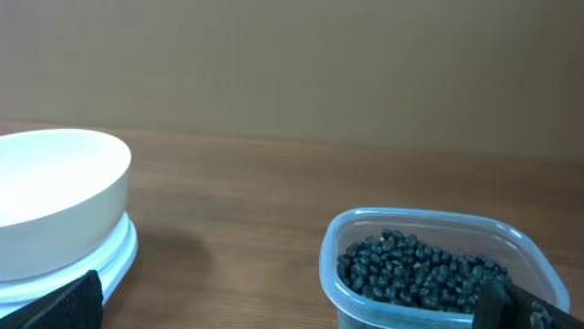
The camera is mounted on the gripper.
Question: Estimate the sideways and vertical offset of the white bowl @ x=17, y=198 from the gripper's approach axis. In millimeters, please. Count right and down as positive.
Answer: [-267, 125]

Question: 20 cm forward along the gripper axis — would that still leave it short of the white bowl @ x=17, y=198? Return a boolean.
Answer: True

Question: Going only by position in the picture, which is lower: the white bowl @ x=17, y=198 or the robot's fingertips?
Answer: The robot's fingertips

